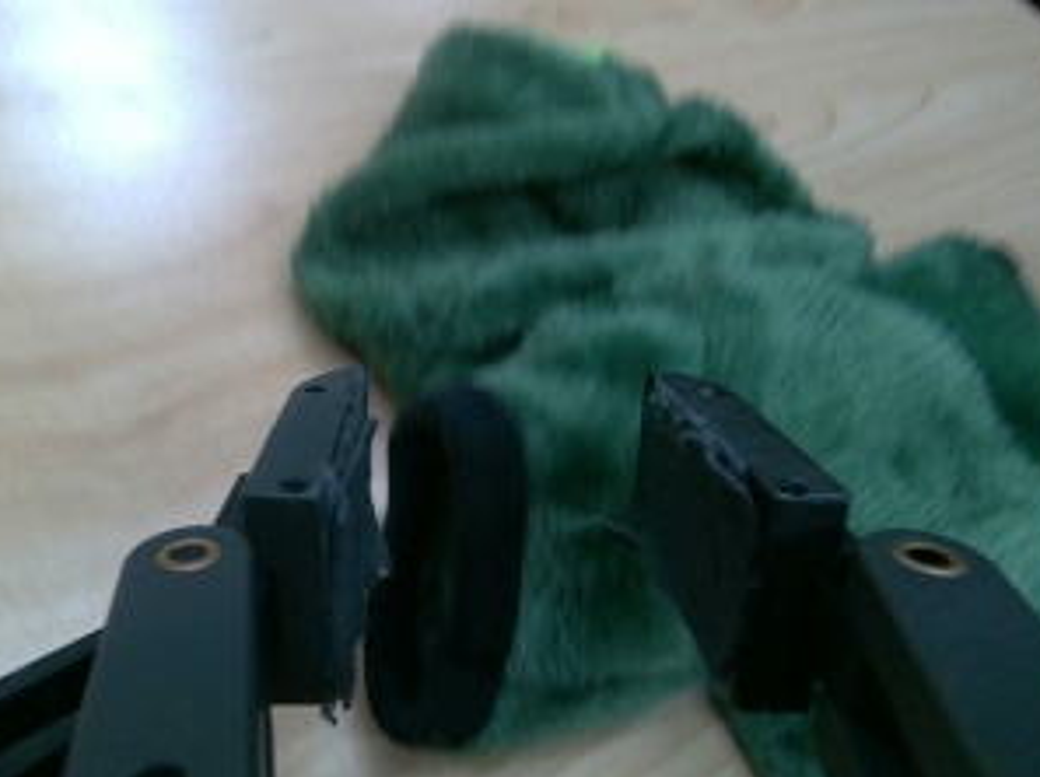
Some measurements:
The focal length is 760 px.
What width must the gripper clear to close on the dark sleeve cuff near (446, 561)? Roughly is fine. 2 cm.
the depth at the dark sleeve cuff near (446, 561)? Roughly is fine. 10 cm.
